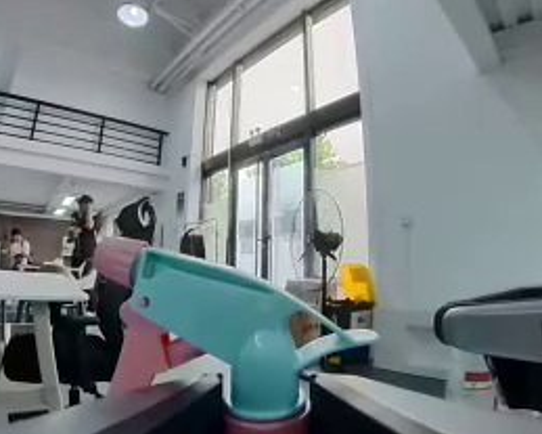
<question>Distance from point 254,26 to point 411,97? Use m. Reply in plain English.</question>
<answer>The distance separating point 411,97 and point 254,26 is roughly 2.97m.</answer>
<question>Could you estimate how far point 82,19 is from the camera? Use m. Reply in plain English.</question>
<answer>The distance from the camera to point 82,19 comes out to 5.07m.</answer>
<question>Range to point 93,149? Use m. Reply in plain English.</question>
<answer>Measured from the camera, point 93,149 is 5.29m away.</answer>
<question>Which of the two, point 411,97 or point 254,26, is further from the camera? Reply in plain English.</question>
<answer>Comparing point 254,26 and point 411,97, the more distant object is point 254,26.</answer>
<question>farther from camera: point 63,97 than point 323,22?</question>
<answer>Yes</answer>
